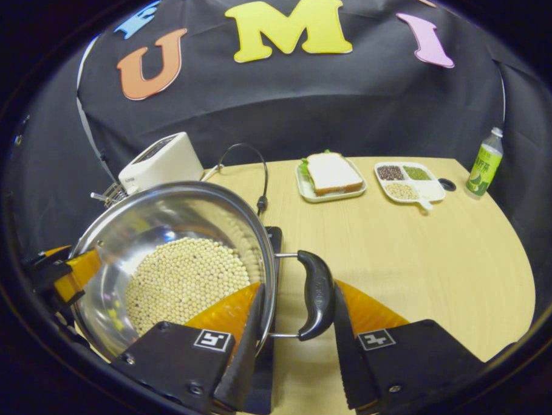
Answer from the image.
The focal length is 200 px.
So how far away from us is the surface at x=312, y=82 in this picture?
458 mm

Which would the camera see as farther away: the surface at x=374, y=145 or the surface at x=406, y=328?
The surface at x=374, y=145

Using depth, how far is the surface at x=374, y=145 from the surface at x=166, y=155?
628 mm

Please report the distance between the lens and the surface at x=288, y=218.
377 mm

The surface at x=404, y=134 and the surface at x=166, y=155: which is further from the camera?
The surface at x=404, y=134

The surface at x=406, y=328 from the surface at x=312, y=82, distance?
629 mm

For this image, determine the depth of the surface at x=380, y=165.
436 mm

